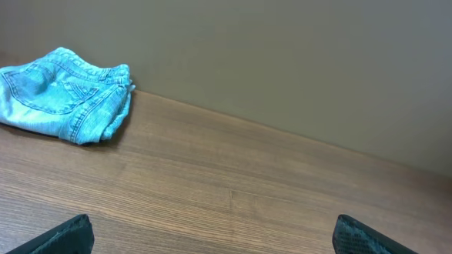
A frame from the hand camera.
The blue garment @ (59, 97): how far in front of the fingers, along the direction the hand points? 33.6 cm
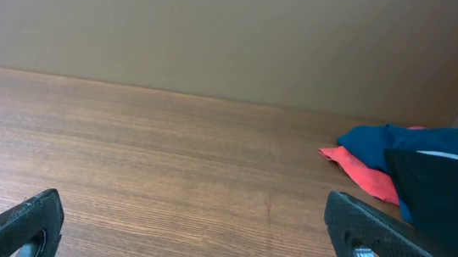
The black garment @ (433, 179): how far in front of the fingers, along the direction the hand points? 20.6 cm
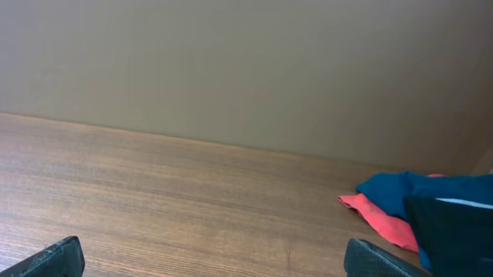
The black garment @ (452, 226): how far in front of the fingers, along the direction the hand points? 20.6 cm
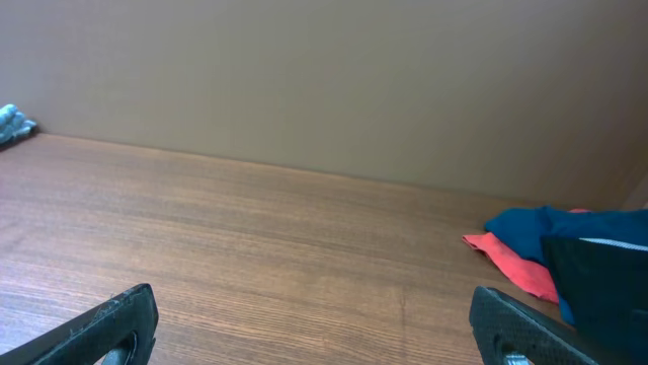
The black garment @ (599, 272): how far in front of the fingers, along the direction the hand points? 20.6 cm
